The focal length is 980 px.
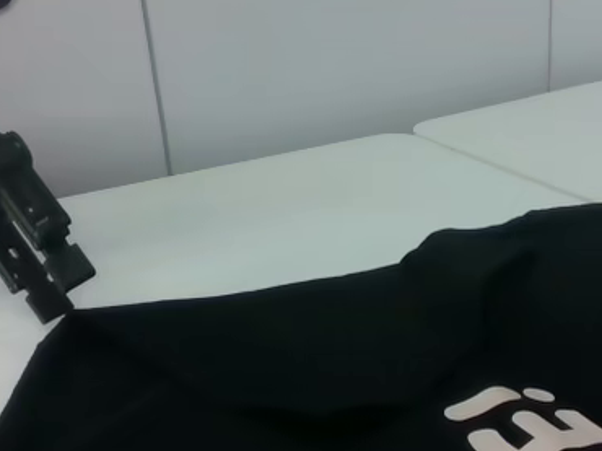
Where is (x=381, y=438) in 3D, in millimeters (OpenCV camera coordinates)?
(34, 90, 410)

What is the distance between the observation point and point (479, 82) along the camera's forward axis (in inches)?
37.27

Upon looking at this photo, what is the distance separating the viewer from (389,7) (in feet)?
2.90

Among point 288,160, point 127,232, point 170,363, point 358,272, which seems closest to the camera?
point 170,363

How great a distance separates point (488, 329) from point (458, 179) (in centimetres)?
25.7

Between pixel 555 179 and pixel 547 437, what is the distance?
344 millimetres

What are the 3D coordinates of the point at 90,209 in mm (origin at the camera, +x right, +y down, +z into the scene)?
(-158, -12, 746)

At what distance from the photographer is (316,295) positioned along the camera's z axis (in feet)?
1.78

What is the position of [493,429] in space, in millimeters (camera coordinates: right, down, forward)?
(81, 85, 408)

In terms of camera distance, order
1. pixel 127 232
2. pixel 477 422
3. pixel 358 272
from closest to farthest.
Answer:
1. pixel 477 422
2. pixel 358 272
3. pixel 127 232

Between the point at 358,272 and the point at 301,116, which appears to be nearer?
the point at 358,272

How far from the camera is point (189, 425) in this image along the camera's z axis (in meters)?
0.43

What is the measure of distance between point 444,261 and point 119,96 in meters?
0.35

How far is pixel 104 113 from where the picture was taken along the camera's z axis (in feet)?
2.65

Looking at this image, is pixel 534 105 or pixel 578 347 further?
pixel 534 105

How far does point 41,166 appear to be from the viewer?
80.2 centimetres

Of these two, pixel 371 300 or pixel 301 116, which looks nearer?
pixel 371 300

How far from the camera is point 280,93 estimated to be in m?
0.87

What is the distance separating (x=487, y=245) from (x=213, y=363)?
20.1cm

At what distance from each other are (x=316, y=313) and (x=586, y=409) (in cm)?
15.9

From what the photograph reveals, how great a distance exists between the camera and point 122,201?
756 millimetres

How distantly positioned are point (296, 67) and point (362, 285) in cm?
36.0

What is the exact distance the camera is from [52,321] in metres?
0.56
